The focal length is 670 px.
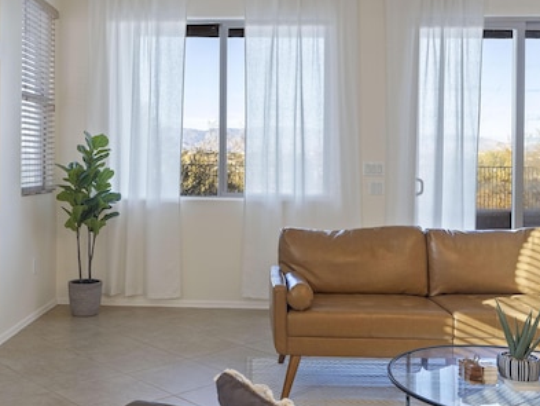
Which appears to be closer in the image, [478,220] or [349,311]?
[349,311]

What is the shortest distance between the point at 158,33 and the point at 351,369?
3.14 m

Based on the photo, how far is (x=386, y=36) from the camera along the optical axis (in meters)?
5.58

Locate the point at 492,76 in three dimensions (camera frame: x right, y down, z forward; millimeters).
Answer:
(1894, -1079, 5811)

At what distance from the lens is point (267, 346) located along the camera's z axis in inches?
176

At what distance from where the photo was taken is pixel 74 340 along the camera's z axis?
4.49 metres

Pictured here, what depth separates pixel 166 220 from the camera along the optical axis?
5.55 meters

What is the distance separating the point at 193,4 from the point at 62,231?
7.33ft

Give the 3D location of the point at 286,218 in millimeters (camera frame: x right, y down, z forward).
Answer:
(134, 126, 5580)

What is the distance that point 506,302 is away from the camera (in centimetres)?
372

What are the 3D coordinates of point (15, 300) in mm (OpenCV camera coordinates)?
(-1827, 701, 4695)

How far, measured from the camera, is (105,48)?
549 cm

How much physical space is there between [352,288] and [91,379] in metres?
1.59

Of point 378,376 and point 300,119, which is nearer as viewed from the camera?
point 378,376

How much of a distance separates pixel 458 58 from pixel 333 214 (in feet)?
5.31

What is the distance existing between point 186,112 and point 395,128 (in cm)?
177

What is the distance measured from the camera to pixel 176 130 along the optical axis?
5513mm

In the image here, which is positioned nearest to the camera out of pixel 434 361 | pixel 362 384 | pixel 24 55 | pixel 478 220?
pixel 434 361

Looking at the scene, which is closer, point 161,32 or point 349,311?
point 349,311

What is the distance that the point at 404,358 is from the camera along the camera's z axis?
9.66 ft

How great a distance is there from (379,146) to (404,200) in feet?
1.62

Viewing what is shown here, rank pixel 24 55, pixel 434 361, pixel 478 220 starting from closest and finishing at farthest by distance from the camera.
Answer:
pixel 434 361, pixel 24 55, pixel 478 220

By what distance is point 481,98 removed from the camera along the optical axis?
574cm
